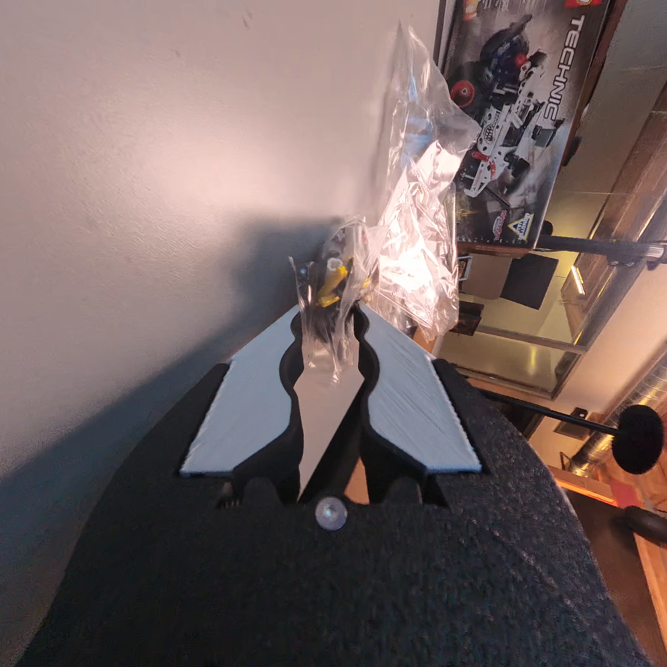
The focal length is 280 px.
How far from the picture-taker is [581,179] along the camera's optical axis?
2.830 meters

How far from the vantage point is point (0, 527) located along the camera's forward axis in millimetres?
66

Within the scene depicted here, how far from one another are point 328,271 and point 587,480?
4.806 meters

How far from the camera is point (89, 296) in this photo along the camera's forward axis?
0.071 meters

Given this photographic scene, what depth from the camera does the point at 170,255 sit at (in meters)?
0.088

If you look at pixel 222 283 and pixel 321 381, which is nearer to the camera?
pixel 222 283

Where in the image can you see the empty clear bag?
(418, 187)

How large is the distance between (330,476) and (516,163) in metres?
0.381

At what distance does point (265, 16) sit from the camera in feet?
0.322

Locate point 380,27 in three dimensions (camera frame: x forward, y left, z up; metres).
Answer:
(0.172, -0.029, 0.188)

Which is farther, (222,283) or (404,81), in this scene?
(404,81)

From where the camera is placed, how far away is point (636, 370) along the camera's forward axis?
3.510m

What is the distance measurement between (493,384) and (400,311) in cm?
511.8

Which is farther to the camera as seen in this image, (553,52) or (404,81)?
(553,52)

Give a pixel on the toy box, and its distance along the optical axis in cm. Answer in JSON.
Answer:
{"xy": [523, 119], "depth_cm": 29.8}

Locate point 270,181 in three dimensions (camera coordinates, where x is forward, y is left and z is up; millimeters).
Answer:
(119, 27, 64)

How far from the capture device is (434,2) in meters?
0.250

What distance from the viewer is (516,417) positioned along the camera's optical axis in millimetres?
4869

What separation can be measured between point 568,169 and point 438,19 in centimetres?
365.5
